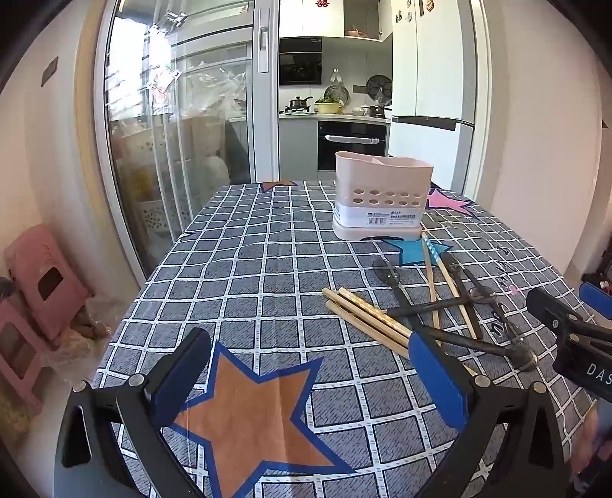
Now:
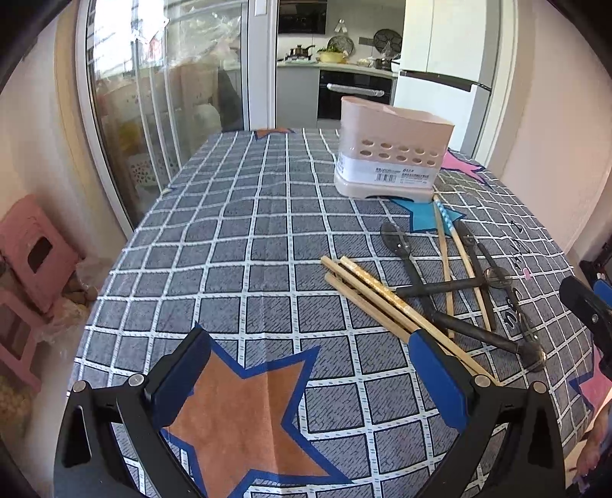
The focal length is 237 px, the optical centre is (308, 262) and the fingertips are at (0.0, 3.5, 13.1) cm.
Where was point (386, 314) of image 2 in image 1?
[379, 331]
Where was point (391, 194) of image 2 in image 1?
[382, 235]
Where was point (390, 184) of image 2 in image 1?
[381, 226]
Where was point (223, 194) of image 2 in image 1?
[236, 240]
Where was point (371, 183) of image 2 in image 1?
[365, 227]
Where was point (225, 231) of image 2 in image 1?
[240, 270]
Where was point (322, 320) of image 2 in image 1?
[324, 337]
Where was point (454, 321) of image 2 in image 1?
[442, 333]
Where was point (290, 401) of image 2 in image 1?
[298, 401]
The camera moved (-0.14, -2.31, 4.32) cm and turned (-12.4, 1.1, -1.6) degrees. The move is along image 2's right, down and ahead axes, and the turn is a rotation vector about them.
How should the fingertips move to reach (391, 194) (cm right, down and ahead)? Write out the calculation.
Same point in image 1: (382, 235)
Lens distortion: too large to triangulate
Depth ≈ 31.4 cm
Right of the camera ≈ 11.8 cm
Down from the camera ≈ -9.7 cm
Offset = (right, down, depth) − fingertips = (11.8, -9.7, 31.4) − (0.0, 3.5, 13.1) = (11.8, -13.2, 18.3) cm
Between the fingers? no
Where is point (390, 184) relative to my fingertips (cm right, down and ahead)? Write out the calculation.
Same point in image 1: (381, 226)
Lens distortion: too large to triangulate
Depth ≈ 30.6 cm
Right of the camera ≈ 11.6 cm
Down from the camera ≈ -11.0 cm
Offset = (right, down, depth) − fingertips = (11.6, -11.0, 30.6) − (0.0, 3.5, 13.1) = (11.6, -14.5, 17.5) cm
Between the fingers? no
